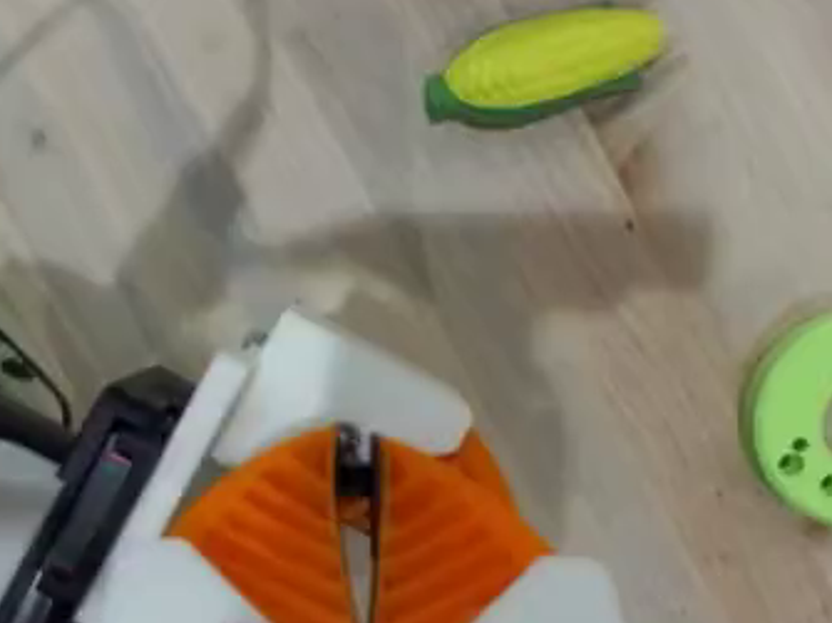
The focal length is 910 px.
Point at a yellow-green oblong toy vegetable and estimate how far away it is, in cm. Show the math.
Position in the image: (545, 65)
Opposite edges: (425, 103), (661, 27)
Apparent span = sqrt((661 - 425)^2 + (103 - 27)^2) = 248 px
Real span: about 9.4 cm
Depth = focal length * real span / apparent span = 910 * 9.4 / 248 = 34.5 cm
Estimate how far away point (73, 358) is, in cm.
40.3
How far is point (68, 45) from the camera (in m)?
0.38
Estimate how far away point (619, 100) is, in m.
0.37
